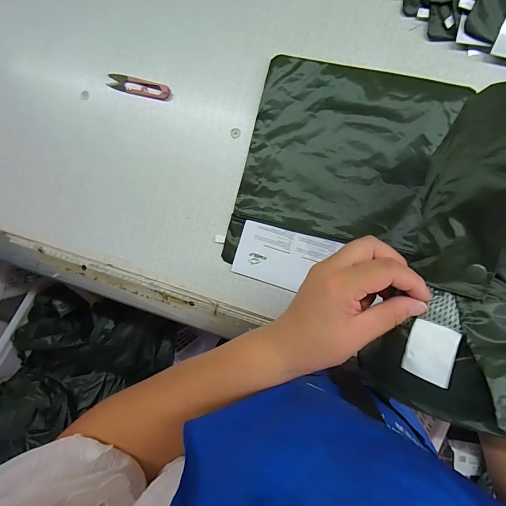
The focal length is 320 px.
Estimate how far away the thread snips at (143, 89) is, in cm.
46.5
